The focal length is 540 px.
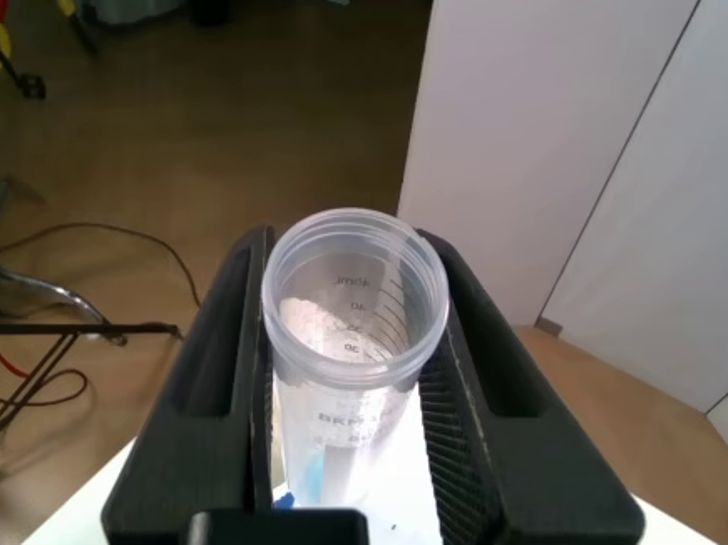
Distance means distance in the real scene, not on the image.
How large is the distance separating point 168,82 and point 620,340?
2.021 meters

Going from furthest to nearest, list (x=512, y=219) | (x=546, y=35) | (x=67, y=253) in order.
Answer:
(x=67, y=253)
(x=512, y=219)
(x=546, y=35)

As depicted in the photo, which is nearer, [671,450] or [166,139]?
[671,450]

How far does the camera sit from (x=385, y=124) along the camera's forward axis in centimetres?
215.5

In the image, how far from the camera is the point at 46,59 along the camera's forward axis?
7.899 ft

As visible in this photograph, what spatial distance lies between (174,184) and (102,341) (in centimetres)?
70.9

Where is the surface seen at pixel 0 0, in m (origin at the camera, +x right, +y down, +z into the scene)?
(-1.480, -1.117, 2.002)

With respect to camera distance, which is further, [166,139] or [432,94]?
[166,139]

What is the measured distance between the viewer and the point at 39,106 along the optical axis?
213.2cm

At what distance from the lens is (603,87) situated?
99.8 centimetres

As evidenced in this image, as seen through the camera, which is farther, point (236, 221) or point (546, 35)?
point (236, 221)

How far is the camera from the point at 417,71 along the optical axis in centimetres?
246.3

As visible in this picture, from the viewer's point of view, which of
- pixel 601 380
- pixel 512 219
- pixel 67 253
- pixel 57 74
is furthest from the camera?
pixel 57 74

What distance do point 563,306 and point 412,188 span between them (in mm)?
524

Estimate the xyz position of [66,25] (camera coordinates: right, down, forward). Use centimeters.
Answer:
(-158.0, -131.9, 266.3)

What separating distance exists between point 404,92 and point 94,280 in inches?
58.27

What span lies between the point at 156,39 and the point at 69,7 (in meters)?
0.481

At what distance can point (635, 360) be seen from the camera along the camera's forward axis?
1354 mm

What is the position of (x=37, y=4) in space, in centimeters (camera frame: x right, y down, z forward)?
(-187.9, -155.9, 286.2)

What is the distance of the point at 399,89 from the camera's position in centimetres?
233.8

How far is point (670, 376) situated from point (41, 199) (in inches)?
75.19

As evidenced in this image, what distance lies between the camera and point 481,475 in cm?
7.6

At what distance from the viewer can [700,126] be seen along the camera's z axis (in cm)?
99.7
